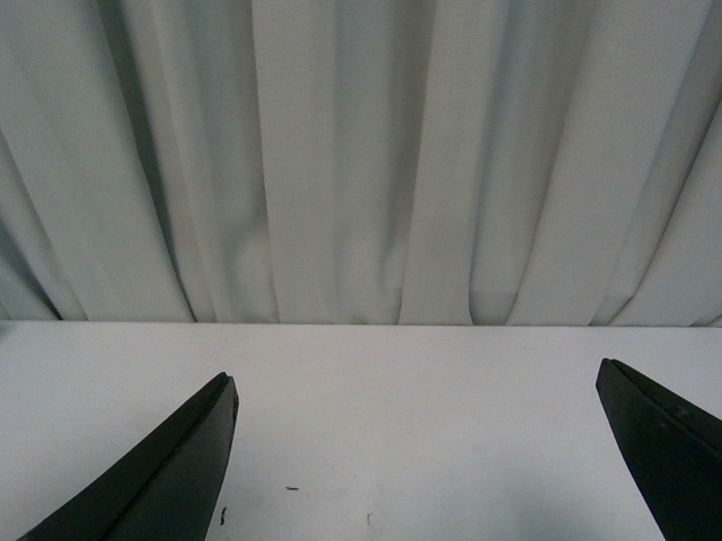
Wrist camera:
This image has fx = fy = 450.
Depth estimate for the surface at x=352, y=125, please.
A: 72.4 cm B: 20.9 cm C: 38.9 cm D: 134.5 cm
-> C: 38.9 cm
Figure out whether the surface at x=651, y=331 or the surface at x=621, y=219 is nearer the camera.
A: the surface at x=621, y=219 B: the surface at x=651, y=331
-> A: the surface at x=621, y=219
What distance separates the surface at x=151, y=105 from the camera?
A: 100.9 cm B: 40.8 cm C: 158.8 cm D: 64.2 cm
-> B: 40.8 cm
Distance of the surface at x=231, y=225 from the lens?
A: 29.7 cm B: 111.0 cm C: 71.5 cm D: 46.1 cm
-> D: 46.1 cm
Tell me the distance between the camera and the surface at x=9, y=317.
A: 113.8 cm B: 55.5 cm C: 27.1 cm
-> B: 55.5 cm
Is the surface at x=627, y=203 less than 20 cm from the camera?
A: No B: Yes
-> A: No
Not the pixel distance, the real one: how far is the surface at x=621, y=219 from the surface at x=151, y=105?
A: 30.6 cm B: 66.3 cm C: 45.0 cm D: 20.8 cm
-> C: 45.0 cm
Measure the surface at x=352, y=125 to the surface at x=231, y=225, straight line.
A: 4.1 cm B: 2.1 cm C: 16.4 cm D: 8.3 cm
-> C: 16.4 cm
